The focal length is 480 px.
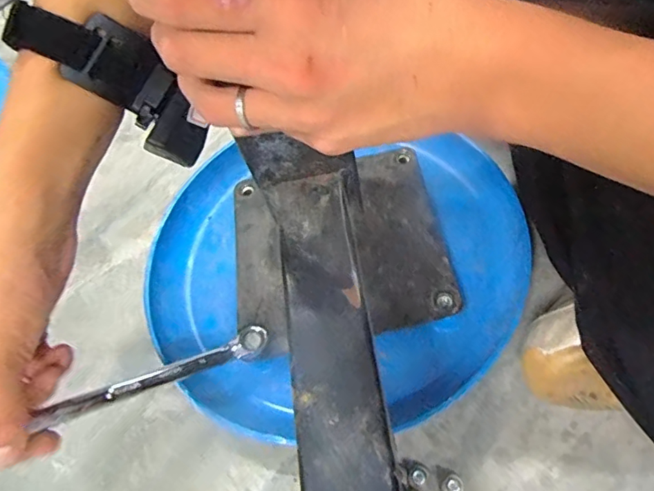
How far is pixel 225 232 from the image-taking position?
44.1 centimetres

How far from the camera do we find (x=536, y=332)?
0.925 ft

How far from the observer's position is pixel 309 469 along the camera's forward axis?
0.213 meters

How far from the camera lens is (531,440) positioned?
1.048 ft

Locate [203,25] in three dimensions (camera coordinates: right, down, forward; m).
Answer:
(-0.042, -0.077, 0.171)

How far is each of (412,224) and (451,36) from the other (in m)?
0.225

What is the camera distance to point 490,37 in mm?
167

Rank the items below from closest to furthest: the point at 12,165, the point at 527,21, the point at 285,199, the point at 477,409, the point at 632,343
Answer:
the point at 527,21, the point at 632,343, the point at 12,165, the point at 285,199, the point at 477,409

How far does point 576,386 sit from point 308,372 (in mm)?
150

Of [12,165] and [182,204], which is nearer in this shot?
[12,165]

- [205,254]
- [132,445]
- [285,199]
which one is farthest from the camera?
[205,254]

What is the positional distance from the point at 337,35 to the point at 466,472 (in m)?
0.284

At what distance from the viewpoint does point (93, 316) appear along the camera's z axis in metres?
0.425

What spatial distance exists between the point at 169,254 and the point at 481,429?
10.85 inches

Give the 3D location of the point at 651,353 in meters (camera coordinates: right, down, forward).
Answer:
(0.139, 0.046, 0.195)

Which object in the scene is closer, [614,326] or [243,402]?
[614,326]

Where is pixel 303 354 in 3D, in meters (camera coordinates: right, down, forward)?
(-0.010, 0.050, 0.238)

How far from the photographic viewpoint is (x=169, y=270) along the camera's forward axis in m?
0.414

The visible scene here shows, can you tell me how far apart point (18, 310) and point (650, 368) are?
0.282 metres

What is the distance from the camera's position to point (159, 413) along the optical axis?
1.246ft

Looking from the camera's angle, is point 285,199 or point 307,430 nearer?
point 307,430

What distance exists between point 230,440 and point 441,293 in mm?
179

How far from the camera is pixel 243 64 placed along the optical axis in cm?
17.2
